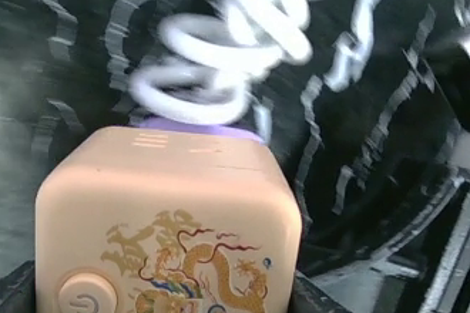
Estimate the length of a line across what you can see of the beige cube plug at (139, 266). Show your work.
Real size ≈ 5.4 cm
Edge pixels: (36, 255), (292, 283)
Size in the image = √((292 − 36)² + (283 − 255)²) = 258 px
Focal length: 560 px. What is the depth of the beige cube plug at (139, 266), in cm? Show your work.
Depth = focal length × real size / size in the image = 560 × 5.4 / 258 = 11.7 cm
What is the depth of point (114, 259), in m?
0.115
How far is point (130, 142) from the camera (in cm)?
14.2
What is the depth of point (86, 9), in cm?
22.0
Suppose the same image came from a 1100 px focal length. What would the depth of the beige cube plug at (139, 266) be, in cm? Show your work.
Depth = focal length × real size / size in the image = 1100 × 5.4 / 258 = 23.0 cm
